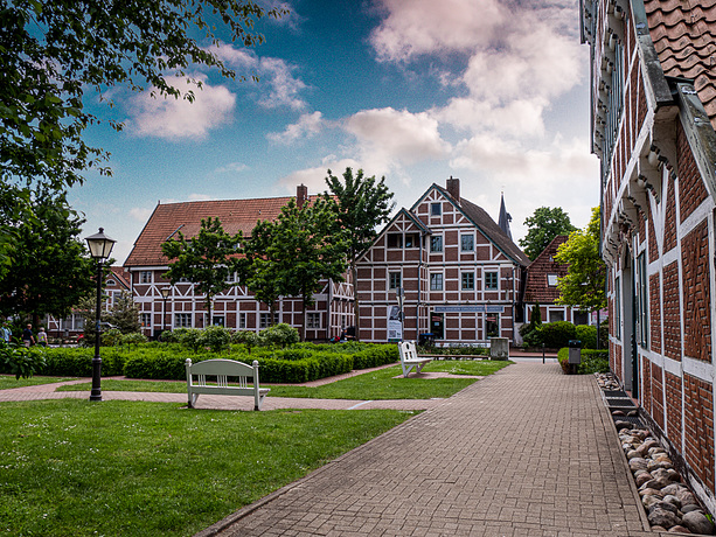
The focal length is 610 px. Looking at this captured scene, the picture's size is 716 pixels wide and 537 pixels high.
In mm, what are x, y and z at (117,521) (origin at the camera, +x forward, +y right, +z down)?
(5033, -1999, 2100)

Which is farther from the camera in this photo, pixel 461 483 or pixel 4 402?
pixel 4 402

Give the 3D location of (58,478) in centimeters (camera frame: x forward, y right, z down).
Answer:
(619, -305, 214)

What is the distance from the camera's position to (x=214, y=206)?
179 feet

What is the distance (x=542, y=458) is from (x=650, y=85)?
178 inches

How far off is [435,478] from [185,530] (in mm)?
2797

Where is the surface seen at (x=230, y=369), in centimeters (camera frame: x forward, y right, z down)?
(1133, -238, 189)

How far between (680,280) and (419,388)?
32.1 ft

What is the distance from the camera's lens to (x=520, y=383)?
17467 mm

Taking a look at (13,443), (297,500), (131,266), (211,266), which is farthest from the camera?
(131,266)

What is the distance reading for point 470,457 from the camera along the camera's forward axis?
300 inches

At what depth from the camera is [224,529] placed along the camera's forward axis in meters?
4.98

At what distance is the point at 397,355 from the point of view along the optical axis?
88.4ft

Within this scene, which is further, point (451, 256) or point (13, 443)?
point (451, 256)

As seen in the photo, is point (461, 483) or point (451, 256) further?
point (451, 256)

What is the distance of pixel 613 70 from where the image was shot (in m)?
12.7

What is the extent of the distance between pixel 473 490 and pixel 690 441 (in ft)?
6.97

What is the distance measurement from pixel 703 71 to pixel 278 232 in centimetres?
3361

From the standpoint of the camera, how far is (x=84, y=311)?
44285mm

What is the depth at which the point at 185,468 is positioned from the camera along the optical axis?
22.0 ft

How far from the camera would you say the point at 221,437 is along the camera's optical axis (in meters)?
8.42

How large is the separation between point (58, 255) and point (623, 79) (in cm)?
3585

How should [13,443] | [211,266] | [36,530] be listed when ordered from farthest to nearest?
[211,266], [13,443], [36,530]
